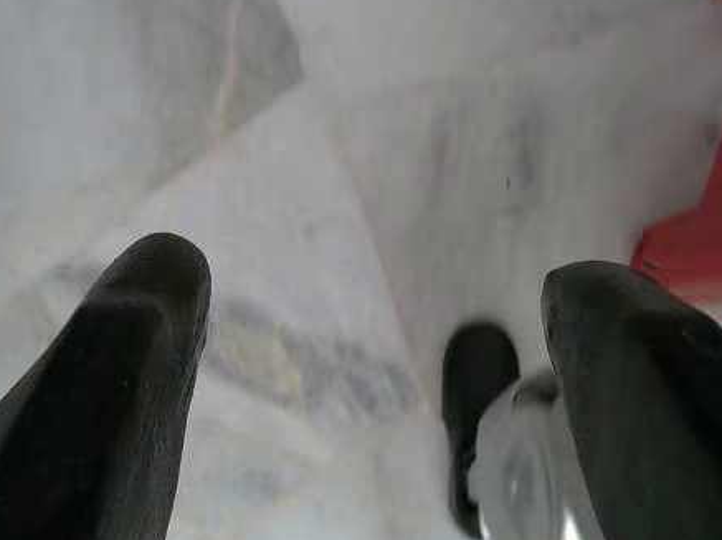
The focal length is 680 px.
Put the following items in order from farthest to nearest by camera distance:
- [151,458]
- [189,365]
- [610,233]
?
[610,233] > [189,365] > [151,458]

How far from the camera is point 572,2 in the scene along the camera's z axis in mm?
652

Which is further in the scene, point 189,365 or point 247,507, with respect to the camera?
point 247,507

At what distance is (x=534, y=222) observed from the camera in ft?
2.12

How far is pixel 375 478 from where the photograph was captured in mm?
646

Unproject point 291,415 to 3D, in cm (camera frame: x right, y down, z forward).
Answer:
(-6.9, 14.1, 65.4)

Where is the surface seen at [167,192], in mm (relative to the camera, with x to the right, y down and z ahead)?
(-200, -80, 674)

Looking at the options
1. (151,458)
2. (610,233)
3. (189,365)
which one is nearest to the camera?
(151,458)

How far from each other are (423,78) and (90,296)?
0.62 m

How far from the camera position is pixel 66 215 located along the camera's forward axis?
0.68m

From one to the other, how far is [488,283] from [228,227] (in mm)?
261

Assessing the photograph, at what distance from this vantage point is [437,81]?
657 mm

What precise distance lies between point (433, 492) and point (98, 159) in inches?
18.73

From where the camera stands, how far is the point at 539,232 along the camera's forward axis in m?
0.64

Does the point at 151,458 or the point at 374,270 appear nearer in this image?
the point at 151,458

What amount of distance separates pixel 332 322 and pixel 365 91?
23.2 centimetres

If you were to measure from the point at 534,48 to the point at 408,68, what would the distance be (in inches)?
4.87

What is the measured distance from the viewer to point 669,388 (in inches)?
2.70

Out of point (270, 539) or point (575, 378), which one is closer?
point (575, 378)

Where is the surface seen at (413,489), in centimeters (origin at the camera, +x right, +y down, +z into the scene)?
(4.8, 20.7, 64.2)

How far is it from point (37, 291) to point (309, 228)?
29.6cm

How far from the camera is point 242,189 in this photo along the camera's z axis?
0.67 m

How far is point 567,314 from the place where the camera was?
0.10 meters
